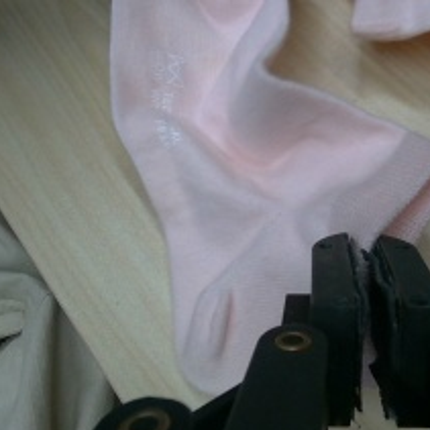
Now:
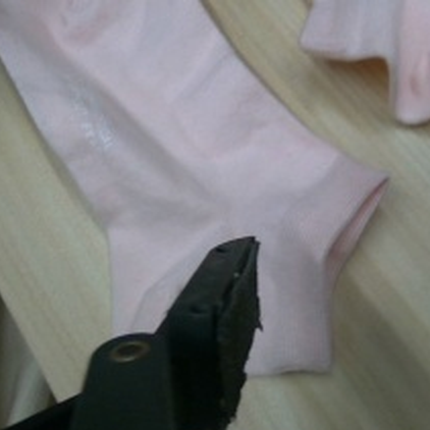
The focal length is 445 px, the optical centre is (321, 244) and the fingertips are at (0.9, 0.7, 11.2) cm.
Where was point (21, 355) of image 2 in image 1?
[80, 379]
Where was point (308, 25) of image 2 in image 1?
[357, 9]
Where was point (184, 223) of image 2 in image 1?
[237, 220]
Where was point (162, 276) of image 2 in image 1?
[214, 277]
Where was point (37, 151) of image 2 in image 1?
[92, 165]
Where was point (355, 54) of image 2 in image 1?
[411, 30]
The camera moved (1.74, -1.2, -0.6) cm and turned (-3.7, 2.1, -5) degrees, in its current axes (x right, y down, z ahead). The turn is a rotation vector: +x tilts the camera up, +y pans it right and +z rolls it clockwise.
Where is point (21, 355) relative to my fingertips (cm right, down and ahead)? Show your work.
Match in image 1: (80, 379)
Lens distortion: small
Without the rotation = (80, 379) rotated by (3.7, -2.1, 5) degrees = (53, 329)
Shift in x = 53 - 21 = 32 px
Pixels from centre = 53 - 321 = -268 px
Depth = (focal length * move right - pixels from centre * move ahead) / shift = (445 * 1.74 - (-268) * (-0.6)) / 32 = (774.3 - 160.8) / 32 = 613.5 / 32 = 19.2 cm
Right of the camera ~ -13.1 cm
Down from the camera ~ 4.9 cm
Offset = (right, down, depth) - fingertips = (-13.1, 4.9, 19.2) - (0.9, 0.7, 11.2) = (-14.0, 4.2, 8.0) cm
Between the fingers? no
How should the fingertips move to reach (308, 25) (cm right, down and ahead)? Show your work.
Match in image 1: (357, 9)
Lens distortion: small
Without the rotation = (357, 9) rotated by (3.7, -2.1, 5) degrees = (364, -25)
Shift in x = 364 - 308 = 56 px
Pixels from centre = 364 - 321 = 43 px
Depth = (focal length * move right - pixels from centre * move ahead) / shift = (445 * 1.74 - 43 * (-0.6)) / 56 = (774.3 - (-25.8)) / 56 = 800.1 / 56 = 14.3 cm
Right of the camera = (x - centre x) * depth / focal length = (308 - 321) * 14.3 / 445 = -0.4 cm
Down from the camera = (y - centre y) * depth / focal length = (25 - 244) * 14.3 / 445 = -7.0 cm
Offset = (right, down, depth) - fingertips = (-0.4, -7.0, 14.3) - (0.9, 0.7, 11.2) = (-1.3, -7.7, 3.1) cm
Between the fingers? no
